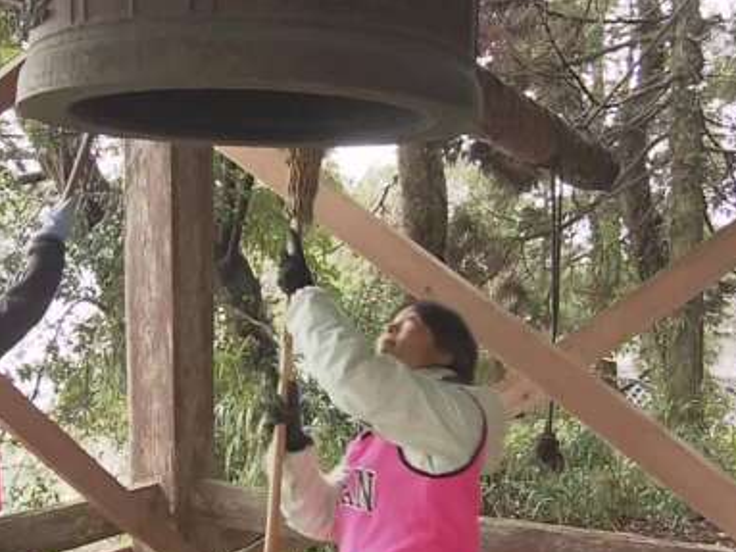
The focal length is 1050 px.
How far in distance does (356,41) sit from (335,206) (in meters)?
1.67

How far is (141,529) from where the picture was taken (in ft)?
10.0

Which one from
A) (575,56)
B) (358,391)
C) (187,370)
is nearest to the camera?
(358,391)

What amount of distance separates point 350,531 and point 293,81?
128 centimetres

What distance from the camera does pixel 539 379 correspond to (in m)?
2.75

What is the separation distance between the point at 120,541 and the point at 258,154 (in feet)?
5.58

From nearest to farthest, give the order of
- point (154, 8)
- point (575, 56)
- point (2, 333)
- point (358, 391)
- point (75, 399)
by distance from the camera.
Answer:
point (154, 8), point (358, 391), point (2, 333), point (75, 399), point (575, 56)

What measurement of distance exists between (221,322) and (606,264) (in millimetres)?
2930

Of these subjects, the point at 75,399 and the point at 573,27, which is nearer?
the point at 75,399

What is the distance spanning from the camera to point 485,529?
3048 mm

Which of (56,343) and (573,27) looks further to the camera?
(573,27)

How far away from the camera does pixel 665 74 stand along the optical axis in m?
6.92

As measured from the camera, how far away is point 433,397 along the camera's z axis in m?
2.06

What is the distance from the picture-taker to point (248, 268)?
5.13 m

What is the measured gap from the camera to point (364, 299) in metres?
5.97

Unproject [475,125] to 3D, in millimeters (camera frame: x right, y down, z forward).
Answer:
(161, -225, 1584)

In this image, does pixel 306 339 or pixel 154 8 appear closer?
pixel 154 8

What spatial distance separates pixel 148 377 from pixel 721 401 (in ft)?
16.9

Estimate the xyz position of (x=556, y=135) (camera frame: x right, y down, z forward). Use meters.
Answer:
(0.57, -0.43, 3.23)

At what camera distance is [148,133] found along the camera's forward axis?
1.71 metres

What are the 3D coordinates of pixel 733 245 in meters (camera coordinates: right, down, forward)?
(0.94, -0.08, 2.76)

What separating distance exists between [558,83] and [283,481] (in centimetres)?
437

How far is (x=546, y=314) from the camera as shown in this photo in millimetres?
6549
